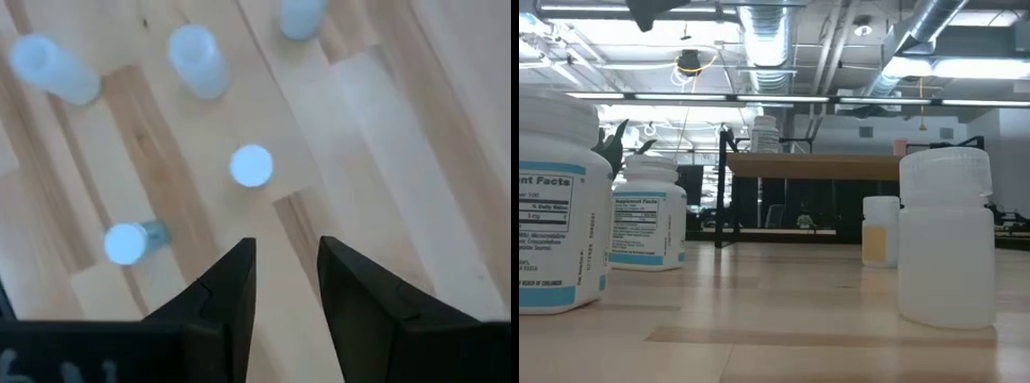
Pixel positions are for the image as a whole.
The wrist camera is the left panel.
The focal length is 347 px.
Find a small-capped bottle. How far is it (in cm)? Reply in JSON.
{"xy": [251, 166], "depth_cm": 21.5}
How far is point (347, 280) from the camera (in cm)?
7.8
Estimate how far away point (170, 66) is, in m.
0.282
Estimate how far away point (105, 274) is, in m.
0.282
